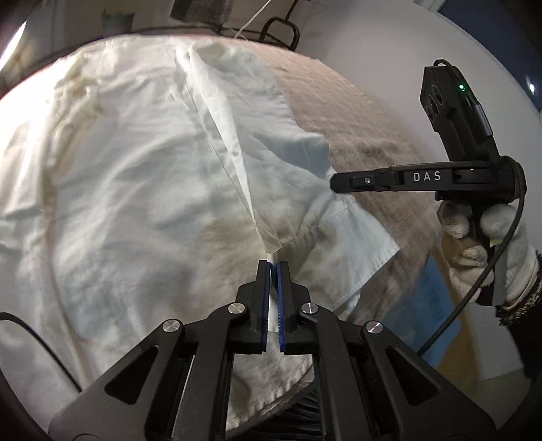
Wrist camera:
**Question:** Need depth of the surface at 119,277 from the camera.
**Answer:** 93 mm

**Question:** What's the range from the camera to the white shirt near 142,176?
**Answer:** 134 mm

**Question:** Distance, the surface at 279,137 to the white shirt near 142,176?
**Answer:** 128 mm

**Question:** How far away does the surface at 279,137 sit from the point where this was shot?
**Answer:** 193 mm

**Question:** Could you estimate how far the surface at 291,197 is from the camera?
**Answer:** 164 mm

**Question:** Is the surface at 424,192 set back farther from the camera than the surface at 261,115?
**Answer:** yes

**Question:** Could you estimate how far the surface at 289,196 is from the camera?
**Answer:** 164 mm

